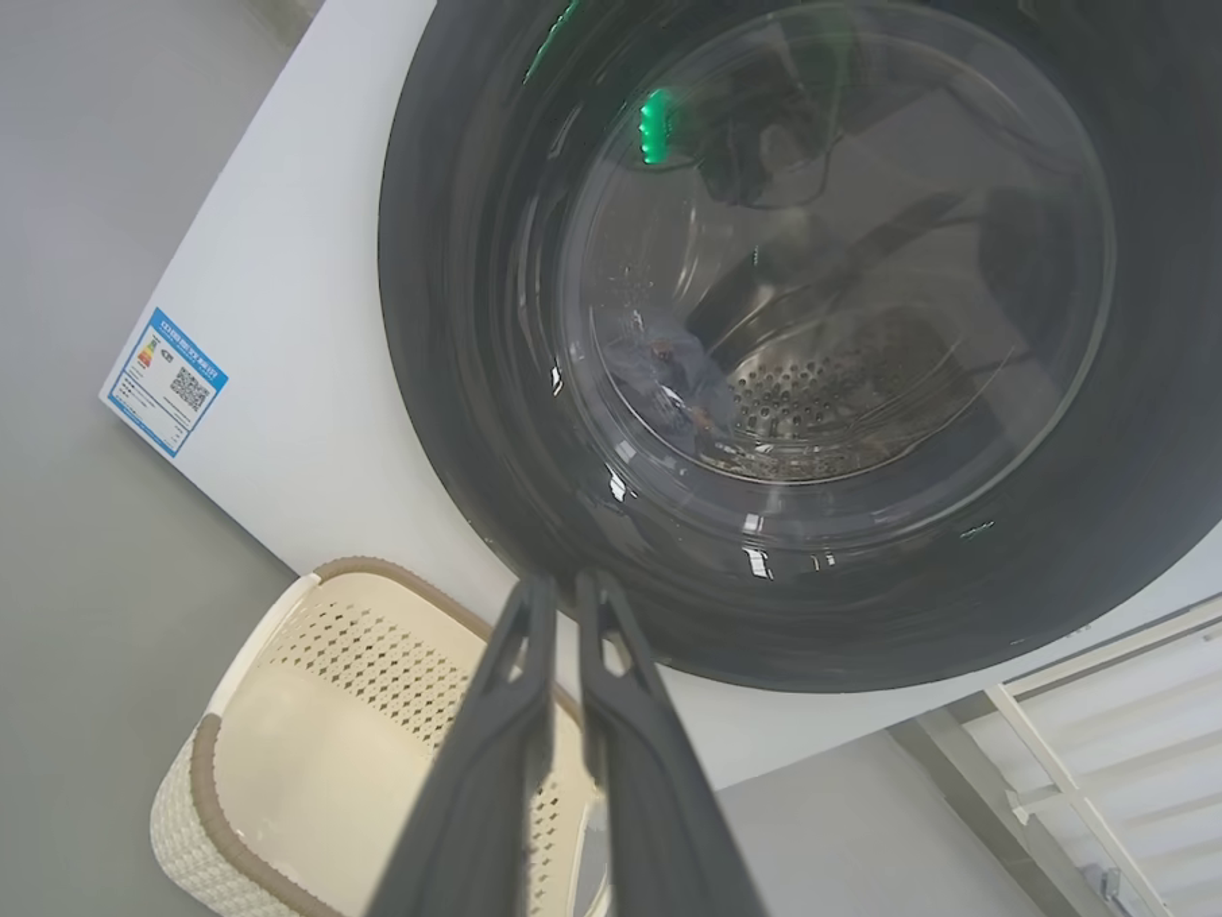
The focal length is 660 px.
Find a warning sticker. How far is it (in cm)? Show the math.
Pixel: (169, 386)
Opposite edges: (130, 357), (205, 412)
Apparent size = √((205 - 130)² + (412 - 357)²) = 93 px
Actual size ≈ 6.9 cm
Distance = focal length × actual size / apparent size = 660 × 6.9 / 93 = 49.0 cm
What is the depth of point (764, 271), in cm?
37.2
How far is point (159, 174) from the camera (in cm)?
70.8
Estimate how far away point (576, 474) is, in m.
0.416
